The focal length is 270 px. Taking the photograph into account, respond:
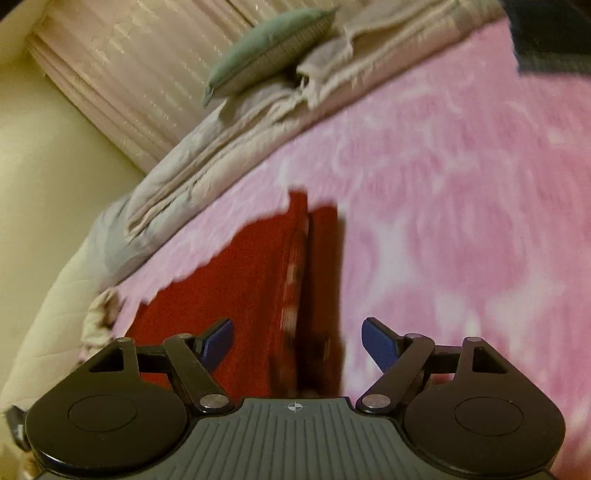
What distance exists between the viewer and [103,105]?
1.498 meters

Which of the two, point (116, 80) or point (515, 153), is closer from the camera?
point (515, 153)

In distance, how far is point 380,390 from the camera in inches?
2.44

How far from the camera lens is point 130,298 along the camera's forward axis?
771 millimetres

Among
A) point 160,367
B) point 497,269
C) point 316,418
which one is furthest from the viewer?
point 497,269

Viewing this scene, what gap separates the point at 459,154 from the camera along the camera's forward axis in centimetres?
24.4

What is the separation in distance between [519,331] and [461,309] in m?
0.045

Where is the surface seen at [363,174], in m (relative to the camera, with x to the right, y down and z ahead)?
(0.090, -0.104, 0.341)

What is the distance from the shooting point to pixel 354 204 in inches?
12.36

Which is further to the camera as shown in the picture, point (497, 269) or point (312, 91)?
point (312, 91)

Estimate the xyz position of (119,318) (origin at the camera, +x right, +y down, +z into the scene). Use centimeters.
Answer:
(-56.0, 20.5, 74.0)

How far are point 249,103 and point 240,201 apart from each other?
10.21 inches

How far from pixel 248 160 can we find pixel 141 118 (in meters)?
1.616

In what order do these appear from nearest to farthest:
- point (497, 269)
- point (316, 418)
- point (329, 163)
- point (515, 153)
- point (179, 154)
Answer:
point (316, 418) → point (497, 269) → point (515, 153) → point (329, 163) → point (179, 154)

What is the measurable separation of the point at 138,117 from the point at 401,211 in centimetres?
211.1

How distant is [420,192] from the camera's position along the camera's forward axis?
250 millimetres

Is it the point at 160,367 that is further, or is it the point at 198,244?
the point at 198,244

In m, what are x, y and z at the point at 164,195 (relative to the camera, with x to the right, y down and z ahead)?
(-0.404, -0.184, 0.778)

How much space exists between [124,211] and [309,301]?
1109 millimetres

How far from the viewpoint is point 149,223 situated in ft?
2.699

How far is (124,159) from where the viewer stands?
73.52 inches

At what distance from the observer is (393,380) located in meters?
0.066

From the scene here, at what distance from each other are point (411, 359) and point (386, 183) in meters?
0.259
